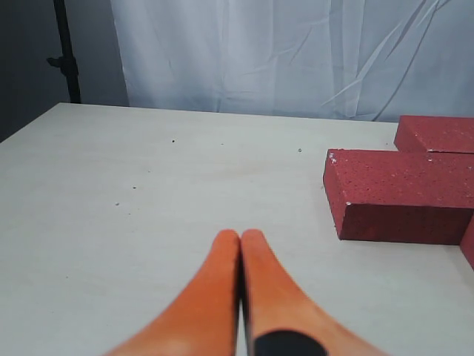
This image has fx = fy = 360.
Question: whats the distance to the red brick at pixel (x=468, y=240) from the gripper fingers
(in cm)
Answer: Something like 35.4 cm.

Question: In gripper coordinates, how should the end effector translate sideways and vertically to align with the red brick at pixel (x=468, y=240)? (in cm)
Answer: Move the gripper 23.7 cm to the right and 13.7 cm down.

